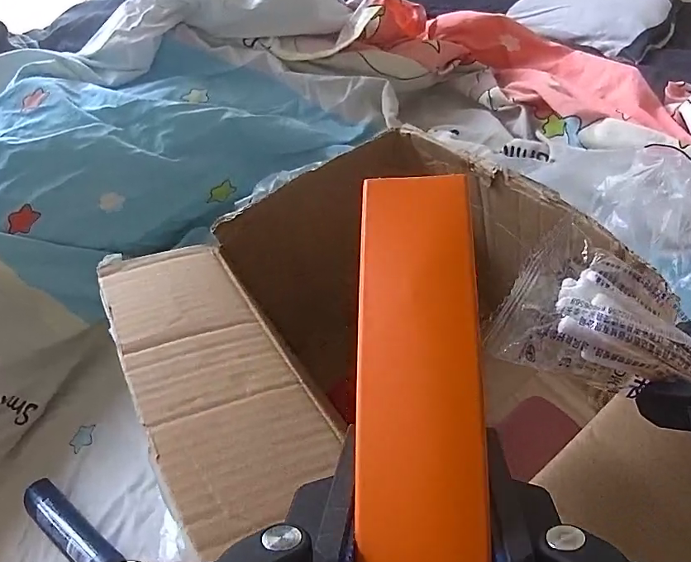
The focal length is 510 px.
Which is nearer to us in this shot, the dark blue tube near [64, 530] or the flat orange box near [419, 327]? The flat orange box
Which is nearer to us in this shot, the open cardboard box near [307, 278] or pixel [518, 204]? Pixel [518, 204]
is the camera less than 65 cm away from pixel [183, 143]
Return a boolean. True
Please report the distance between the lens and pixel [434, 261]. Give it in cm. 9.7 cm
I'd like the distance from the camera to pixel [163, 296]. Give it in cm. 27.6 cm
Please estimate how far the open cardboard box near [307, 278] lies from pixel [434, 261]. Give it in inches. 12.0 in
